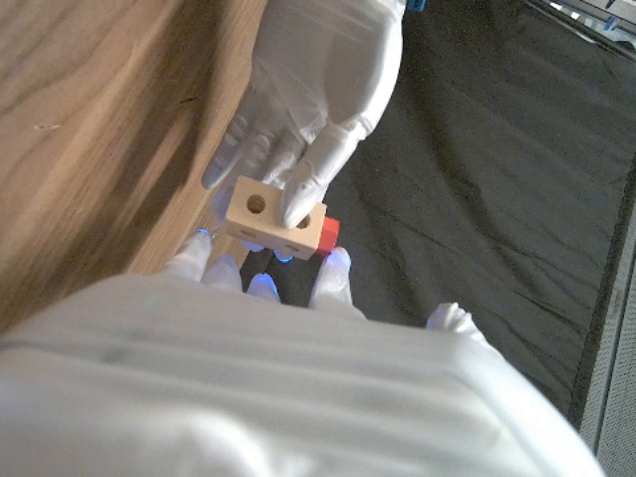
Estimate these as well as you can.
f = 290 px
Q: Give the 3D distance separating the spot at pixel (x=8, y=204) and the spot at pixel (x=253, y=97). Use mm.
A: 162 mm
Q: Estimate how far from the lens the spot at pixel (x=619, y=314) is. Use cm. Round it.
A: 132 cm
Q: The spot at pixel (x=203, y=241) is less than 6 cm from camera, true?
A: no
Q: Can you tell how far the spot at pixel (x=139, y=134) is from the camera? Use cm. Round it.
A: 20 cm
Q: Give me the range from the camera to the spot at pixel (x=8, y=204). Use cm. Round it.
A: 13 cm
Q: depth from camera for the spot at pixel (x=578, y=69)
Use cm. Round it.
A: 90 cm
